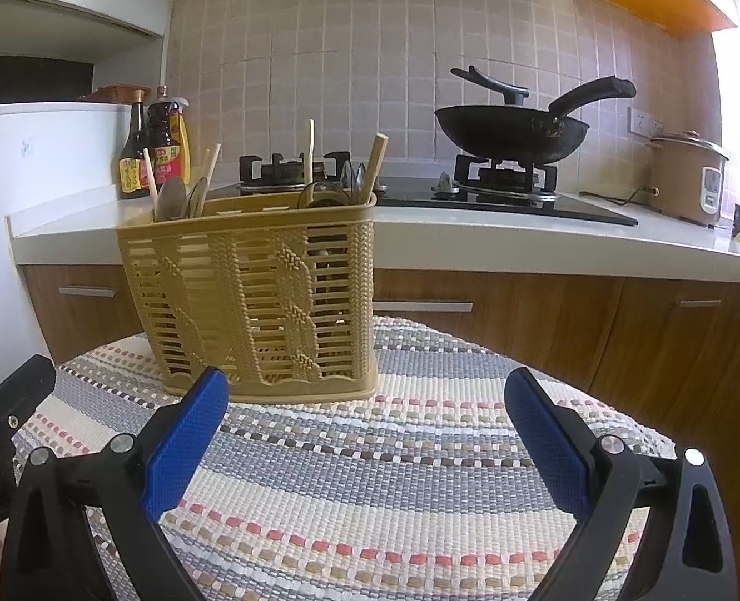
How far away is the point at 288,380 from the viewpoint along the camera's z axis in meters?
0.245

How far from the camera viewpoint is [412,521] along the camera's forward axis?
0.532ft

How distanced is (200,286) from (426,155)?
2.617 ft

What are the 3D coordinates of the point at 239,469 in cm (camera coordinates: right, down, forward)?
(-8.5, 11.2, 19.4)

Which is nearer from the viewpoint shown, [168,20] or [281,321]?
[281,321]

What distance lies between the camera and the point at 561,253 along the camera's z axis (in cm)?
33.6

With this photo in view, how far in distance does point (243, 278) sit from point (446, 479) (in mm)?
179

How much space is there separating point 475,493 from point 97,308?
54.9 cm

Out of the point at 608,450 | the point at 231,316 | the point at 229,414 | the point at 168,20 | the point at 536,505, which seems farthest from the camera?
the point at 168,20

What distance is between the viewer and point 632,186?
0.829 meters

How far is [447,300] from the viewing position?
0.379 meters

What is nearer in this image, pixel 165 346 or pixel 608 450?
pixel 608 450

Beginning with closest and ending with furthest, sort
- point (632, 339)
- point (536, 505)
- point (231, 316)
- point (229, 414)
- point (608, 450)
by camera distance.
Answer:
1. point (608, 450)
2. point (536, 505)
3. point (231, 316)
4. point (229, 414)
5. point (632, 339)

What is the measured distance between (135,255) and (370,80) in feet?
2.674

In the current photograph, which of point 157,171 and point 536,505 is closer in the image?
point 536,505

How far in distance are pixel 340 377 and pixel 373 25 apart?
91.5 centimetres

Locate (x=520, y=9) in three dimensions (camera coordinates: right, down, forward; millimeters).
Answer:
(439, -828, 641)

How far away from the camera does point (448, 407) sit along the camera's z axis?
0.245 metres

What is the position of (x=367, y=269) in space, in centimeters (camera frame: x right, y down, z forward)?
(-0.1, -1.9, 21.6)

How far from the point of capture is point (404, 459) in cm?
20.4

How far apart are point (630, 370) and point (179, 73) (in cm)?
132.5

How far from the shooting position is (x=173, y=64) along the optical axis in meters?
0.734

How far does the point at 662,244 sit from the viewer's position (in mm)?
321
